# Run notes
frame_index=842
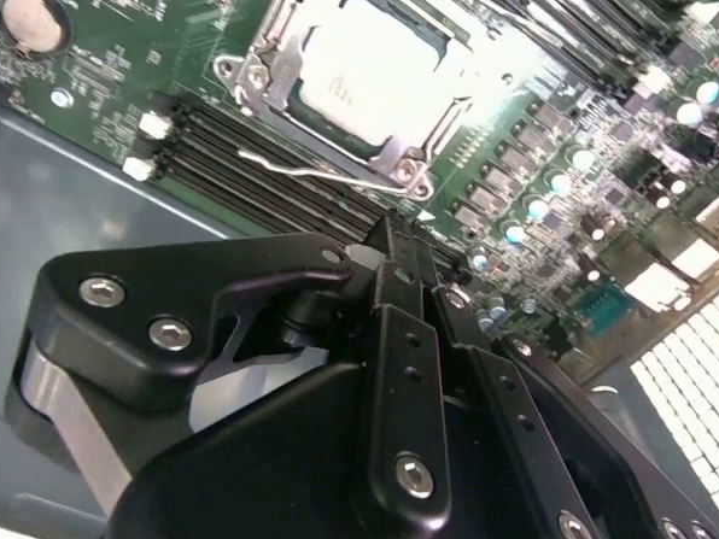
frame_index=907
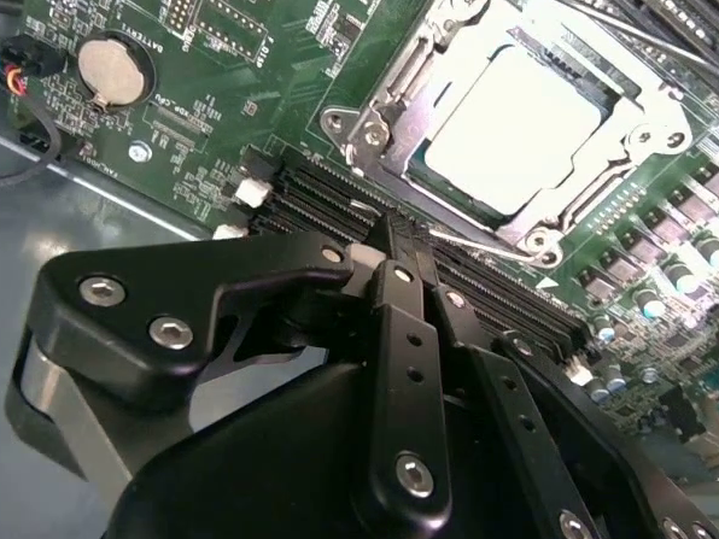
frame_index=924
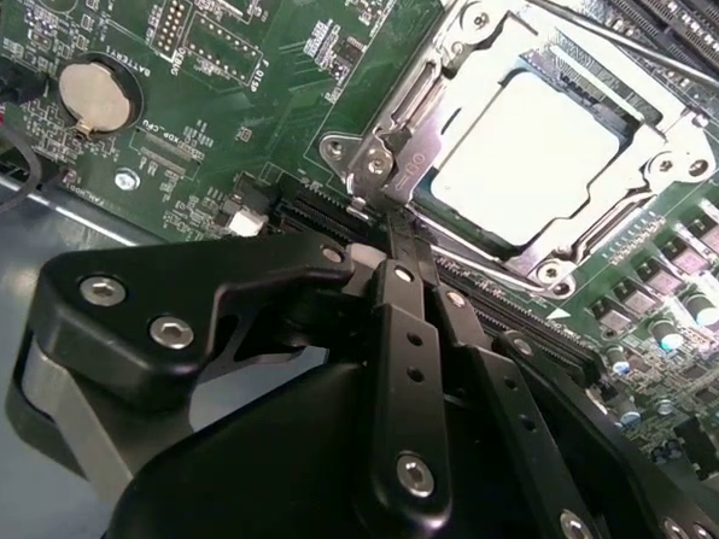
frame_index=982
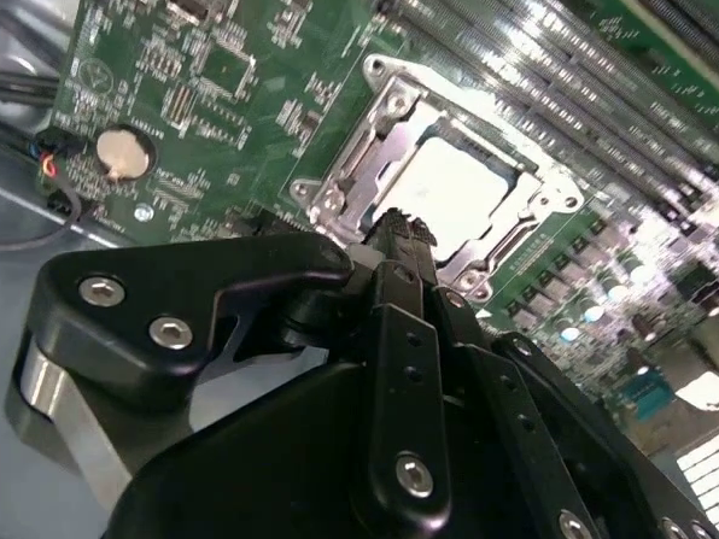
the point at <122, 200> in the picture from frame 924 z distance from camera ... 161mm.
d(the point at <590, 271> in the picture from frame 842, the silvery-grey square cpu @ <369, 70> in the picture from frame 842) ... 133mm.
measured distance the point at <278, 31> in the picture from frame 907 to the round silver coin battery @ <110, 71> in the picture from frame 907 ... 53mm.
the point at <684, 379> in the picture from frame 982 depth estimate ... 209mm.
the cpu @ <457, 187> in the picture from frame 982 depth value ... 183mm.
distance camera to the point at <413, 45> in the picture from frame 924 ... 127mm.
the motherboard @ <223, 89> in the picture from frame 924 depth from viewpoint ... 138mm.
